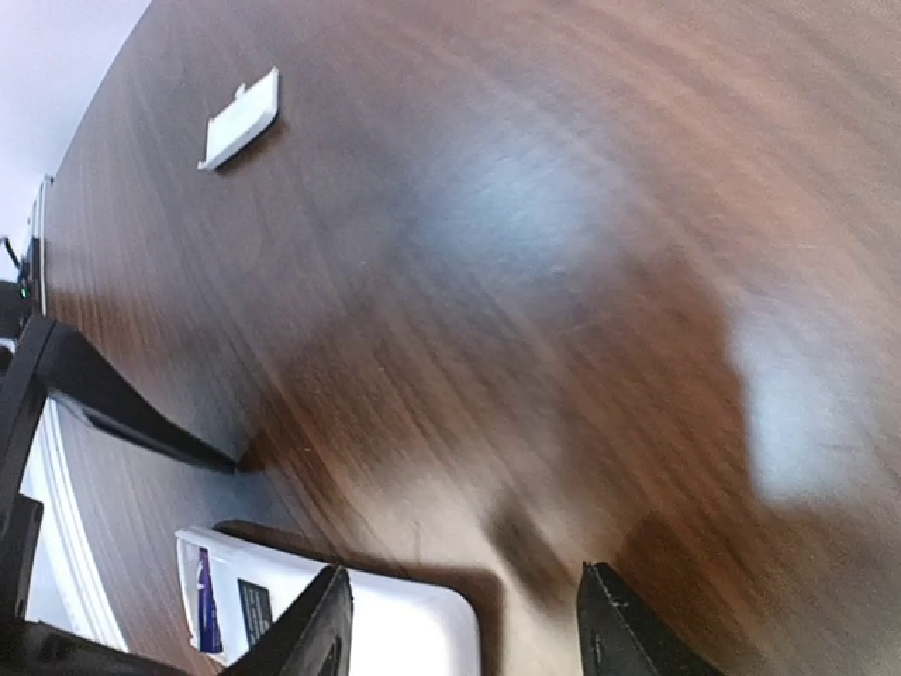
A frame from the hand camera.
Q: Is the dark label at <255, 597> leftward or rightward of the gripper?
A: left
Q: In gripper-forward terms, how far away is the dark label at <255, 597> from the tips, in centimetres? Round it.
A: 2
